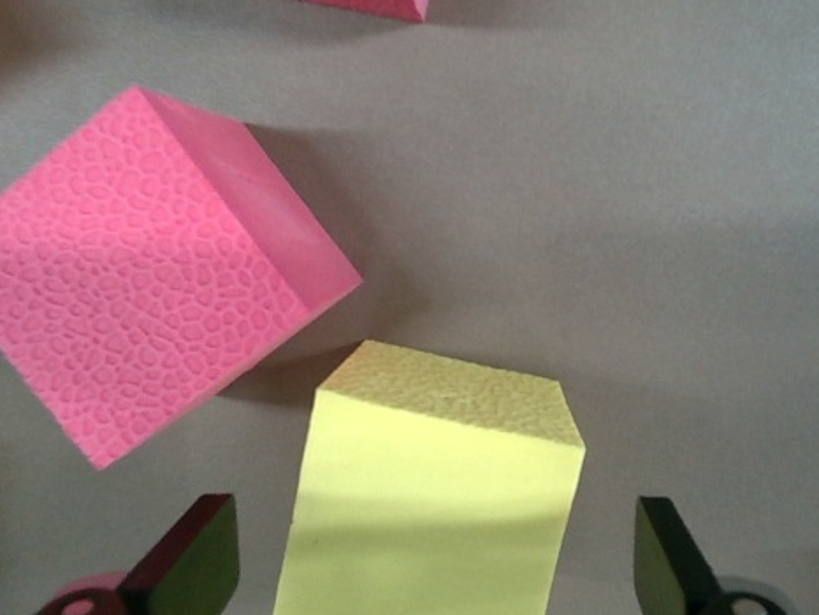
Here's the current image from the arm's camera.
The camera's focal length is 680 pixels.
> How far away from the viewer does the pale pink block near 153,257 sit? No need to be exact. Tell me briefly.
It's about 14 cm away.
> Which way is the pale pink block near 153,257, left or right of the gripper jaws? Tell me briefly.
Left, judging by the image.
> Do you know how far the fingertips are from the yellow block near 443,464? No need to be exact. Tell me briefly.
Estimated at 3 cm.
